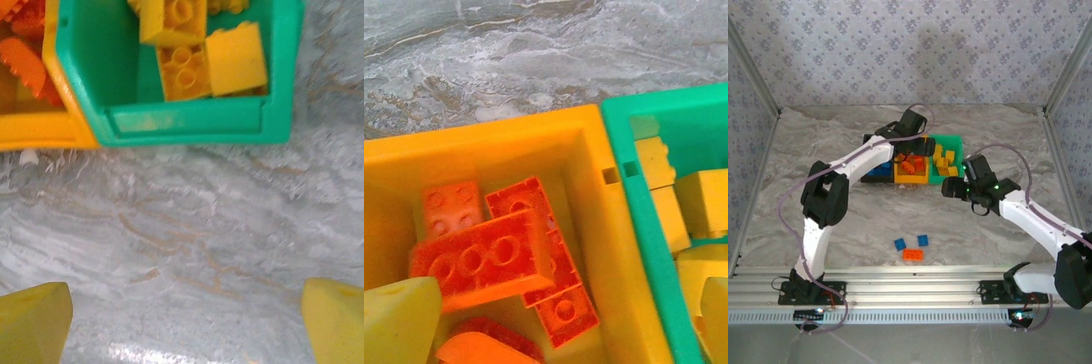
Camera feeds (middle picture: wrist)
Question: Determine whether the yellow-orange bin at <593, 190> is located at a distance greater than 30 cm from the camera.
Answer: no

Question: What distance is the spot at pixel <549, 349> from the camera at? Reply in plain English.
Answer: Seen from the camera, the spot at pixel <549, 349> lies at a depth of 18.1 cm.

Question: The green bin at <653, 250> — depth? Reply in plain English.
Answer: From where the picture was taken, the green bin at <653, 250> is about 12.3 cm away.

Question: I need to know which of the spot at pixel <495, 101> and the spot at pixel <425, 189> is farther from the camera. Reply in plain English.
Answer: Between the spot at pixel <495, 101> and the spot at pixel <425, 189>, the more distant from the lens is the spot at pixel <495, 101>.

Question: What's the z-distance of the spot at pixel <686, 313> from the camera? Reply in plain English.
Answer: The camera's distance to the spot at pixel <686, 313> comes out to 11.9 cm.

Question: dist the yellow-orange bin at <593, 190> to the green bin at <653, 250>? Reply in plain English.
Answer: The direct distance between the yellow-orange bin at <593, 190> and the green bin at <653, 250> works out to 3.7 cm.

